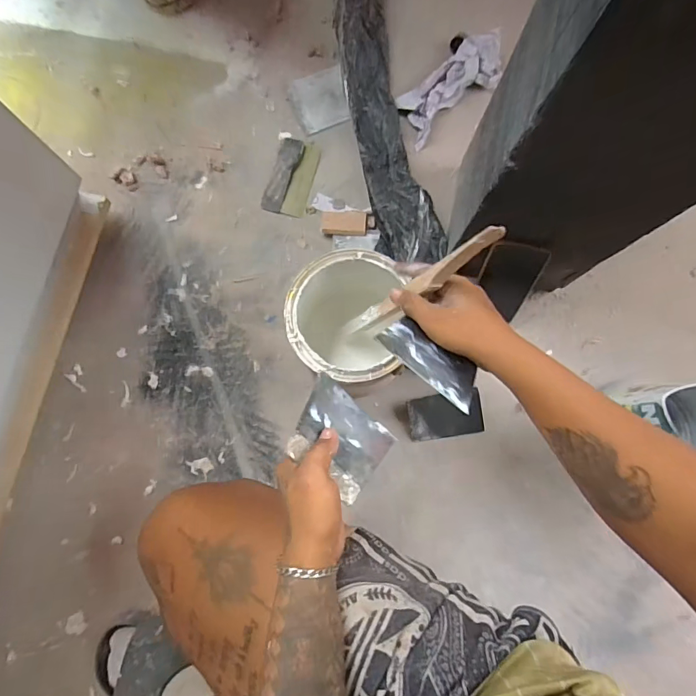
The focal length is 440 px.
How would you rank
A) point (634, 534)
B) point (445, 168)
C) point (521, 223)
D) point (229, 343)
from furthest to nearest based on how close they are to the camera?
point (445, 168)
point (229, 343)
point (521, 223)
point (634, 534)

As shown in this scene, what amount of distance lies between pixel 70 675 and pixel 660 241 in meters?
1.20

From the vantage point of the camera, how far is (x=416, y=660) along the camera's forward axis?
36.1 cm

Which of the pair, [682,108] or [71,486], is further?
[71,486]

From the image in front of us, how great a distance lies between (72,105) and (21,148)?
14.40 inches

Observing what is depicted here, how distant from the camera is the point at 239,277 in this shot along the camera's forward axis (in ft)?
2.51

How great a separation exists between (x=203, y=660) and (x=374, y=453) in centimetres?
25.3

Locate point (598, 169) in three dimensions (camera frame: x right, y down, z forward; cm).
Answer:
(30.8, -22.0, 53.9)

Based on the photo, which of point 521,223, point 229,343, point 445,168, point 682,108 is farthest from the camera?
point 445,168

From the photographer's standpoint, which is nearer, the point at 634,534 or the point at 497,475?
the point at 634,534

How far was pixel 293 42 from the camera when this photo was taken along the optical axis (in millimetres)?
865

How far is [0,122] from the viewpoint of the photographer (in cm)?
52.2

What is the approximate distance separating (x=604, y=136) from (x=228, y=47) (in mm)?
726

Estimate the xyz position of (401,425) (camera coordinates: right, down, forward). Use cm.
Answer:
(8.6, 12.5, 70.5)

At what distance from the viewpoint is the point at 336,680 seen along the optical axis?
32.6 centimetres

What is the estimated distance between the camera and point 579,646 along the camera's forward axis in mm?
690

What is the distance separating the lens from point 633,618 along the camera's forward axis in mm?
679

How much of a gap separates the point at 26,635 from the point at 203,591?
0.49 m

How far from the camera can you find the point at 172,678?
1.909ft

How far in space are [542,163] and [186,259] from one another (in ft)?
1.91

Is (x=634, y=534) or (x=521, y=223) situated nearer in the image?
(x=634, y=534)

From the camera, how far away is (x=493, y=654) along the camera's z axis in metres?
0.36

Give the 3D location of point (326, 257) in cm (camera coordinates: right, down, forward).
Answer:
(-2.7, -11.2, 54.5)
